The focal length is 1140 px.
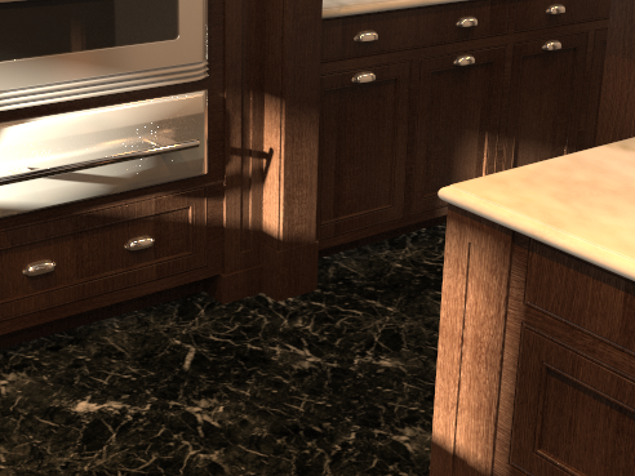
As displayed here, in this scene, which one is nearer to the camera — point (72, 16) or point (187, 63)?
point (72, 16)

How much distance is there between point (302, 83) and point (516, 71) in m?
1.05

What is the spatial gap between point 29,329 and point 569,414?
190 centimetres

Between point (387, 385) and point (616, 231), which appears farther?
point (387, 385)

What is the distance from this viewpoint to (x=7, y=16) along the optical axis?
2.85 m

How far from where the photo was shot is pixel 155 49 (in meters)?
3.14

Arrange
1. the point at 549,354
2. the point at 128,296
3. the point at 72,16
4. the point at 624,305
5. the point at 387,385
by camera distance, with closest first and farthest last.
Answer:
the point at 624,305, the point at 549,354, the point at 72,16, the point at 387,385, the point at 128,296

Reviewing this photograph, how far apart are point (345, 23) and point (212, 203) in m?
0.70

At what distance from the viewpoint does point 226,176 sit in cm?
346

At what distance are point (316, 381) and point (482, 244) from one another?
1.31 meters

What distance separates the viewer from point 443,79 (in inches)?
154

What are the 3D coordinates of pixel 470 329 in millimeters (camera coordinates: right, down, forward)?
(271, 161, 2038)

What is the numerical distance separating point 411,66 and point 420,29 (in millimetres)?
128

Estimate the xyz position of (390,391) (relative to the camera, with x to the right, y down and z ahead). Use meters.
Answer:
(0.20, 0.41, 3.14)

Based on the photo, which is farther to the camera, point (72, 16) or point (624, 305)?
point (72, 16)

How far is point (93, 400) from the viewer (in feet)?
10.0

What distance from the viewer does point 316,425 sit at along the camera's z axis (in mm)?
2970

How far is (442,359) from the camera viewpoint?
6.92 ft

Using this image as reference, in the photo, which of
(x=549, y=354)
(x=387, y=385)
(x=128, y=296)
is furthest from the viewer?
(x=128, y=296)

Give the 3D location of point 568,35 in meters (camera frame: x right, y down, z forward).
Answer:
(0.94, -0.76, 4.23)

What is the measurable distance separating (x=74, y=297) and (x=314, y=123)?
34.9 inches

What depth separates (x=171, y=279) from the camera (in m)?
3.47

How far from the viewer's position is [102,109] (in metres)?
3.12
